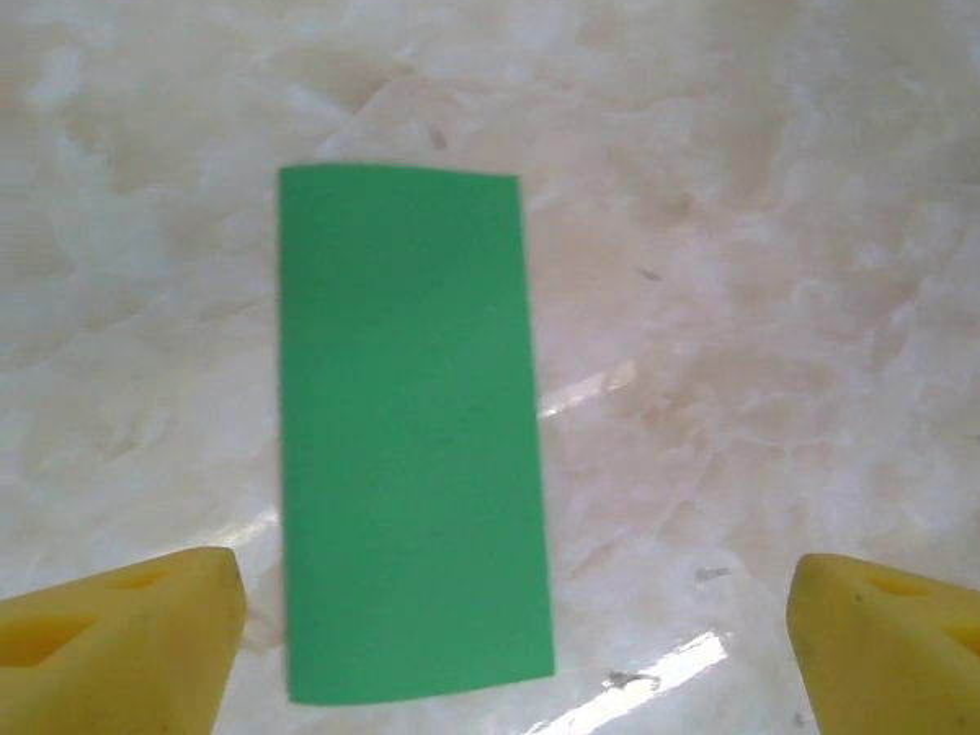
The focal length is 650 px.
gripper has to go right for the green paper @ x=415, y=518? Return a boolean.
False
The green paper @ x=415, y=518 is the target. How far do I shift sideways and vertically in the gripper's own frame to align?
Shift 3.7 centimetres to the left and 8.8 centimetres down.
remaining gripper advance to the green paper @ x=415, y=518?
Still 11.6 centimetres.
